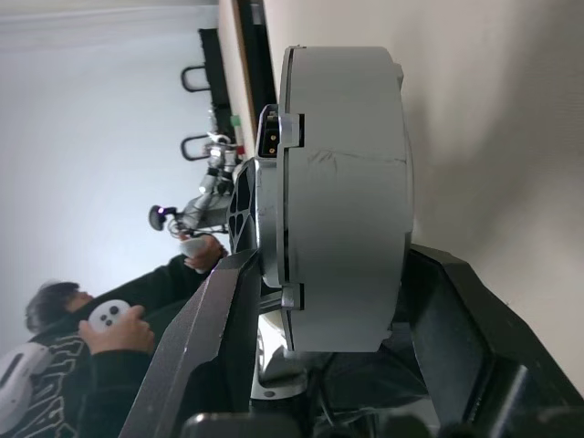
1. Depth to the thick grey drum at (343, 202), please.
~8 cm.
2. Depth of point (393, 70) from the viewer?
~10 cm.
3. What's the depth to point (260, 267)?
~10 cm.
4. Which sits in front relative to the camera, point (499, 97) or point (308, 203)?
Point (308, 203).
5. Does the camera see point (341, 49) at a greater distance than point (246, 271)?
Yes.
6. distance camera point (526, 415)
~5 cm.
